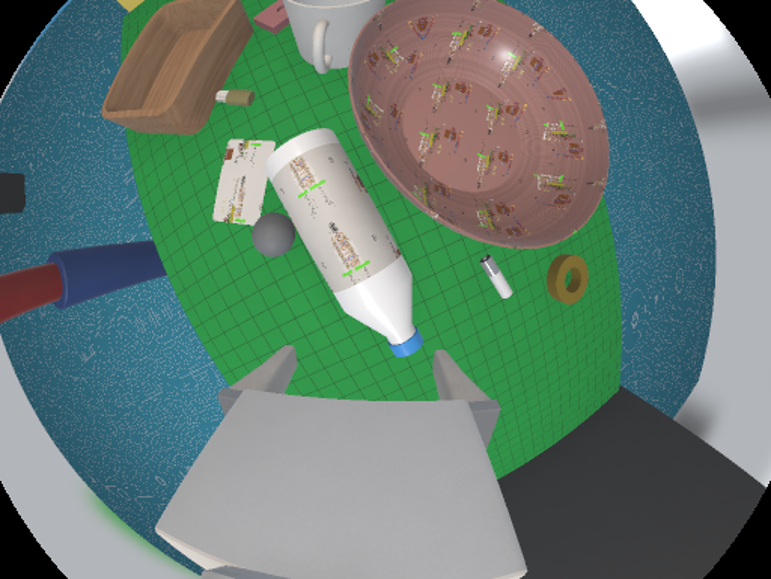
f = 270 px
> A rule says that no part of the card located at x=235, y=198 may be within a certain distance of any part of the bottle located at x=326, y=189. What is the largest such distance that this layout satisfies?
About 1.9 cm
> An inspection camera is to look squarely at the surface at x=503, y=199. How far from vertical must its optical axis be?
About 43 deg
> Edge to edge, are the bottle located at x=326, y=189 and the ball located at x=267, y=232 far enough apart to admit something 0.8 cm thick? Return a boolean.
False
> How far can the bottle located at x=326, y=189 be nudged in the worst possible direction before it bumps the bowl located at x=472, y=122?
About 2.0 cm
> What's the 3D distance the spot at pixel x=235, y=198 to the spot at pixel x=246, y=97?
About 10.6 cm
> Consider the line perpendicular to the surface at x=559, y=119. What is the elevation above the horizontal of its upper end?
About 33 deg
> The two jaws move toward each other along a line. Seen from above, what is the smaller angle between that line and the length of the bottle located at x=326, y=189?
About 60 deg
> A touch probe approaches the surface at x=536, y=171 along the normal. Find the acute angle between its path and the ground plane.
About 45 deg
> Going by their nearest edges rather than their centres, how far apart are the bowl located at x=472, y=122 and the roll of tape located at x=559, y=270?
About 7.8 cm
